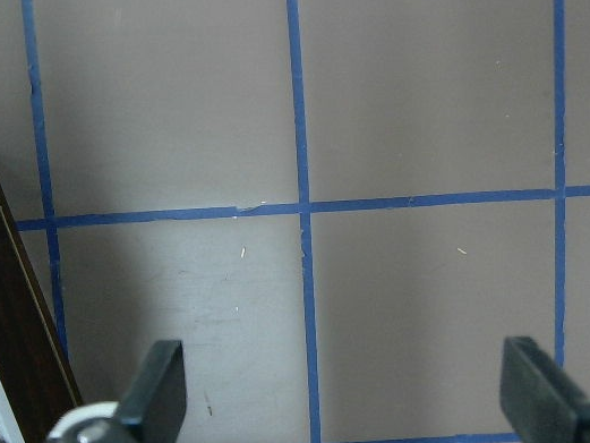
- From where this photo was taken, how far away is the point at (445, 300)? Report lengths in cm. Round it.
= 50
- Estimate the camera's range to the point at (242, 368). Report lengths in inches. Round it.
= 20
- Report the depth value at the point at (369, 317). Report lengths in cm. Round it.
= 50
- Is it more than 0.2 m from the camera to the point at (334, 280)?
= yes
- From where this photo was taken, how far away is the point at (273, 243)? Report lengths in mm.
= 497
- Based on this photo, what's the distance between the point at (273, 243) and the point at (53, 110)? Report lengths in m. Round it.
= 0.23
